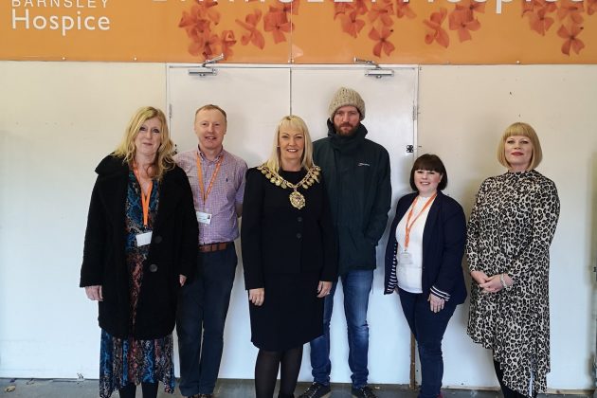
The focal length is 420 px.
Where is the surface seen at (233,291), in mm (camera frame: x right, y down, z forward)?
(-438, 623, 2850)

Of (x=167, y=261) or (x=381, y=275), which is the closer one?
(x=167, y=261)

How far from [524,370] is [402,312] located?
828 millimetres

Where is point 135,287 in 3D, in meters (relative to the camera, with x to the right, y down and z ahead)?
(-0.76, 0.42, 1.98)

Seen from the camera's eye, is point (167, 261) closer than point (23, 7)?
Yes

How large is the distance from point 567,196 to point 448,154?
81cm

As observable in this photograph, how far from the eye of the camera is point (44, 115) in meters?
2.80

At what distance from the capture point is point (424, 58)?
272 centimetres

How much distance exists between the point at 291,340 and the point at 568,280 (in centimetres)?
192

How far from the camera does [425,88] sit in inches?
108

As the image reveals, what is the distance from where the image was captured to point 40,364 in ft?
9.39

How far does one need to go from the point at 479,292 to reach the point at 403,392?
3.15 ft

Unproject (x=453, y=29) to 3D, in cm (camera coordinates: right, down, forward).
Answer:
(99, -108, 271)

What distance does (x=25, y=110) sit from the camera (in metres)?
2.79

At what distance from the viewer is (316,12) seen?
8.92 ft

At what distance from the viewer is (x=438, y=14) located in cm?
270

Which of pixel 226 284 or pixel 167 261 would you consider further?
pixel 226 284

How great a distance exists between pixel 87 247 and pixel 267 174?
0.90m

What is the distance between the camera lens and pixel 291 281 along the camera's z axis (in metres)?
2.06

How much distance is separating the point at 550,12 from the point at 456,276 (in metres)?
1.83

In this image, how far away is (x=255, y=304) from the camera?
2.06 meters
